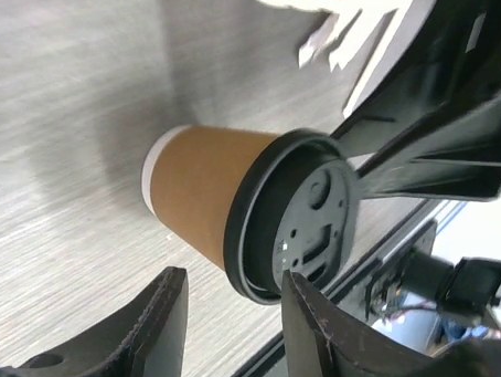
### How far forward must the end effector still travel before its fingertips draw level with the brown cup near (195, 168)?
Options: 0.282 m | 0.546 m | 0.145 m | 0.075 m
0.075 m

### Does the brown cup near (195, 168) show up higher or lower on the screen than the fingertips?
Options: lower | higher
higher

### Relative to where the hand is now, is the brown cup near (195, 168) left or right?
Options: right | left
left

